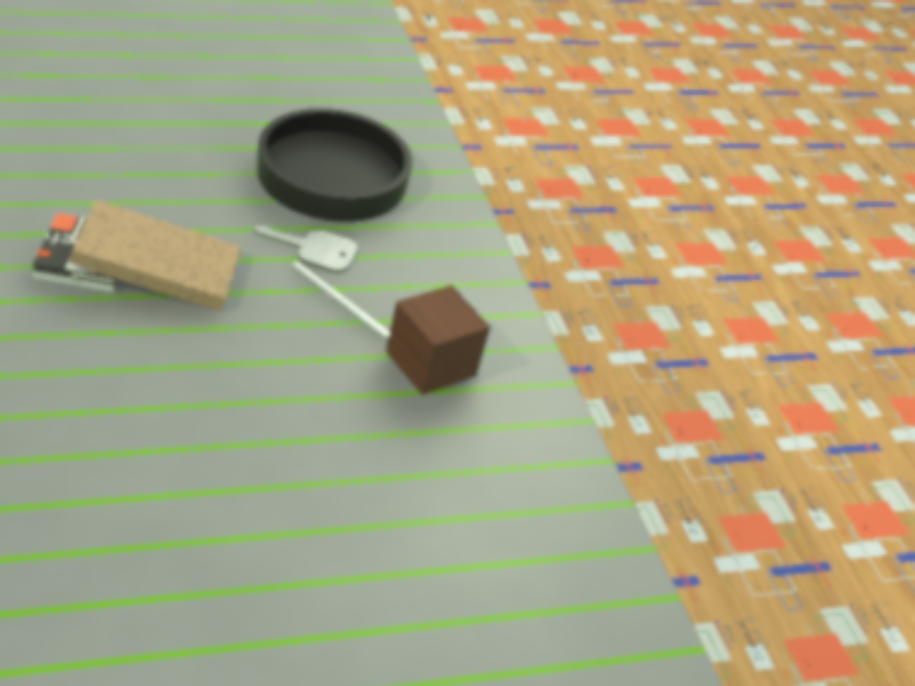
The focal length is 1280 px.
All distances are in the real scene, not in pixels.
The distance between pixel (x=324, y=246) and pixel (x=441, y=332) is 0.11 m.
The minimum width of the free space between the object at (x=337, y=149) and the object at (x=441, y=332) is 0.09 m.
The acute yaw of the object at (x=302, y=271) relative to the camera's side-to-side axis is 41 degrees.
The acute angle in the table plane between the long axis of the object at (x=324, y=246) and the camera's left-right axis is 15 degrees.
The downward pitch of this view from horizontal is 41 degrees.
